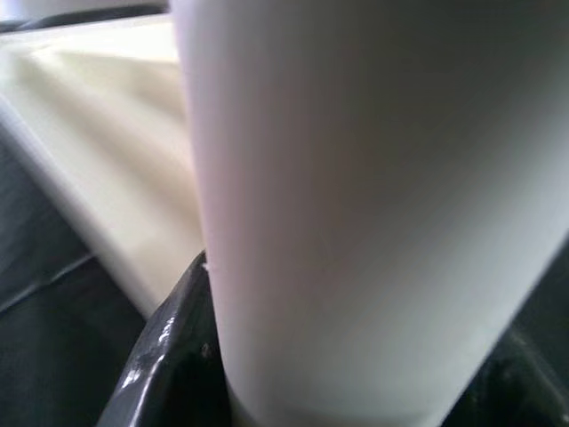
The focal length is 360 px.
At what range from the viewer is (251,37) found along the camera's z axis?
0.137 ft

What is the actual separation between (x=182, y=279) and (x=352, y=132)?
0.147 feet

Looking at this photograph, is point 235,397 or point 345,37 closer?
point 345,37

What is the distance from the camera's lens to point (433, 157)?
0.153 feet

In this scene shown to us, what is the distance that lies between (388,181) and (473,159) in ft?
0.04

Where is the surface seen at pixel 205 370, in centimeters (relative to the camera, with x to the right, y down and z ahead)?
(-1.3, 2.7, 6.1)

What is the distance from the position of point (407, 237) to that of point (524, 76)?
2.4 centimetres

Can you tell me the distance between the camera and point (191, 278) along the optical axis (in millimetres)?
69

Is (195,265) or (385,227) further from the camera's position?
(195,265)

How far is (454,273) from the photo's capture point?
0.185 feet

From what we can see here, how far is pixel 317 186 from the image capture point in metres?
0.05

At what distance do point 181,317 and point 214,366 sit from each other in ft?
0.03

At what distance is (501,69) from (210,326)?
57 millimetres

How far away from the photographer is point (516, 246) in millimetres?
58

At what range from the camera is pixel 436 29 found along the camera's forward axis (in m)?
0.04

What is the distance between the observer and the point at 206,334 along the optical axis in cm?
6.2

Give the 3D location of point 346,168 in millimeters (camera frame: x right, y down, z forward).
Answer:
(8, -6, 49)

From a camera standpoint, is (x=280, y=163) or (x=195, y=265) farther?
(x=195, y=265)

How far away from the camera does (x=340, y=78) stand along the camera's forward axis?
43mm

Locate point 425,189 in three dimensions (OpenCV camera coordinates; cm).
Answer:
(1.9, -0.3, 4.9)

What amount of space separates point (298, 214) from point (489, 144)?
0.090 feet
